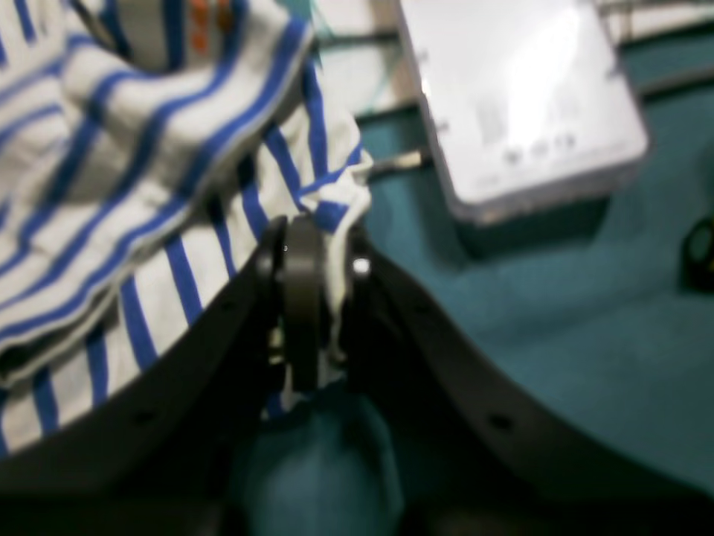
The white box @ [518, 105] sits 0.108 meters from the camera.
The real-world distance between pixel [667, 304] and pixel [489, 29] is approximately 0.088 meters.
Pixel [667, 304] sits 0.116 meters from the camera.
